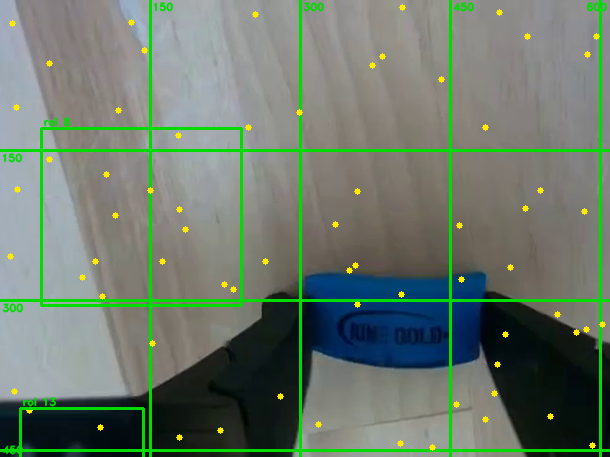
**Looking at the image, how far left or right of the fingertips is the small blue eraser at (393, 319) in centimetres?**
left 0.2 cm

